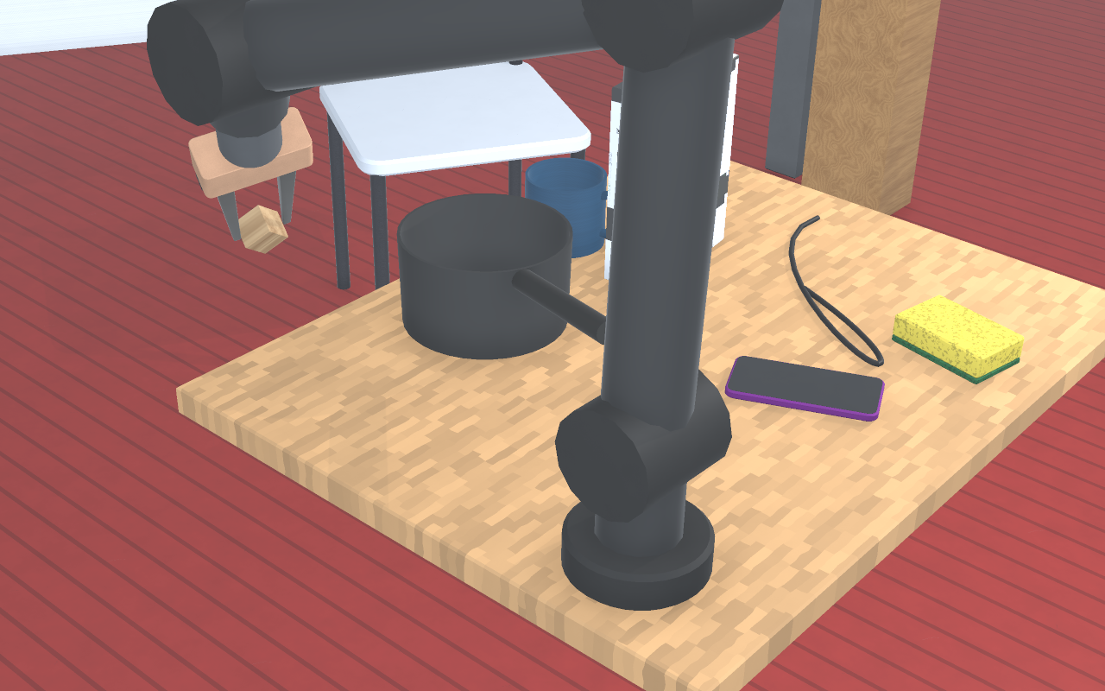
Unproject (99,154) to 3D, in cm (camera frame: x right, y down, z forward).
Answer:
(-112.3, -47.4, 387.1)

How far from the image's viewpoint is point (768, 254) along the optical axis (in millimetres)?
1683

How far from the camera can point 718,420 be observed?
115.6cm

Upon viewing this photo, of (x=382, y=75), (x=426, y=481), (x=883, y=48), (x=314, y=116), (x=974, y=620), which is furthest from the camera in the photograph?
(x=314, y=116)

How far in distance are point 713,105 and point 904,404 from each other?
0.531m

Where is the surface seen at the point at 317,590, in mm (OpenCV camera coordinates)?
(-372, 387, 2465)

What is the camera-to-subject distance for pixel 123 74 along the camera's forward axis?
4.328 metres

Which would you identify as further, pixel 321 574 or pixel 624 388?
pixel 321 574

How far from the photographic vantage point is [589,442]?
1.134m

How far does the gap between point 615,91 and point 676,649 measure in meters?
0.602

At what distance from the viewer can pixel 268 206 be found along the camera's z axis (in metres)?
3.639

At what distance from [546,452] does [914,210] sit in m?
2.514

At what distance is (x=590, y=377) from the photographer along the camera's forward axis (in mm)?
1463

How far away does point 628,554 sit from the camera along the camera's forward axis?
118.1 cm

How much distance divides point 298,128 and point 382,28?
25.7 cm

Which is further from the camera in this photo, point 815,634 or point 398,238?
point 815,634

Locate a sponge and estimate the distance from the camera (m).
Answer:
(957,339), 1.478 m

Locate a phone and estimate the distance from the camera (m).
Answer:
(805, 388), 1.438 m

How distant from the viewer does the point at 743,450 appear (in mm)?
1365
